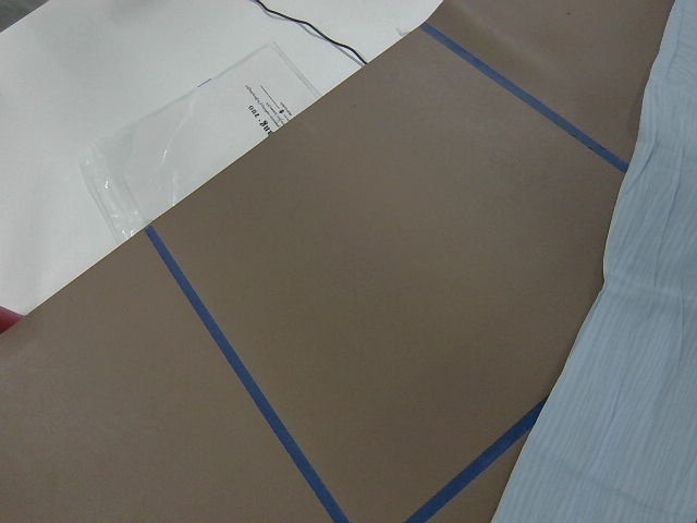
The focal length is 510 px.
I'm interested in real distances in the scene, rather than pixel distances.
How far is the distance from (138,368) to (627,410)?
1.421ft

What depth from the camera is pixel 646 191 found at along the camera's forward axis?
0.466 metres

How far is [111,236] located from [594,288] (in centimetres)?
59.8

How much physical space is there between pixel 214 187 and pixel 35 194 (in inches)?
14.50

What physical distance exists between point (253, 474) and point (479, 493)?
0.613ft

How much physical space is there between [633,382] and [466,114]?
0.307 meters

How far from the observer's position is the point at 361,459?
420 millimetres

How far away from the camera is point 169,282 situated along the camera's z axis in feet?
1.725

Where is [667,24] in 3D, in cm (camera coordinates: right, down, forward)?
(34.2, -25.9, 54.1)

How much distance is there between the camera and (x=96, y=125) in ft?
2.590

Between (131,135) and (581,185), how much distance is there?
63.1cm

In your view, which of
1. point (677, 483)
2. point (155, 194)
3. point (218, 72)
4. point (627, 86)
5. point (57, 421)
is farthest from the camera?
point (218, 72)

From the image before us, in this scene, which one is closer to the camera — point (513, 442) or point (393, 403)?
point (513, 442)

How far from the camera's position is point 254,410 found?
45.4 cm

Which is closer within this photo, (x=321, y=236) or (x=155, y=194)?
(x=321, y=236)

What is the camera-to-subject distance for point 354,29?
773 mm

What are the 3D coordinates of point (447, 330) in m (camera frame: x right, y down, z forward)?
(0.087, 0.059, 0.451)

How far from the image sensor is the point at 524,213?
484 mm

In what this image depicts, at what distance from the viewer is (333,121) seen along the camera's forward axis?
0.573 m

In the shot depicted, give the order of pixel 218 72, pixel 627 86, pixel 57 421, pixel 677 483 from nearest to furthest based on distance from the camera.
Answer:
pixel 677 483, pixel 57 421, pixel 627 86, pixel 218 72

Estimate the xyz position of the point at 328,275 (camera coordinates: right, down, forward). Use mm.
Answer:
(-20, 10, 496)

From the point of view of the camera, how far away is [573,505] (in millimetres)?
377

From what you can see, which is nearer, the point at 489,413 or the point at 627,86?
the point at 489,413
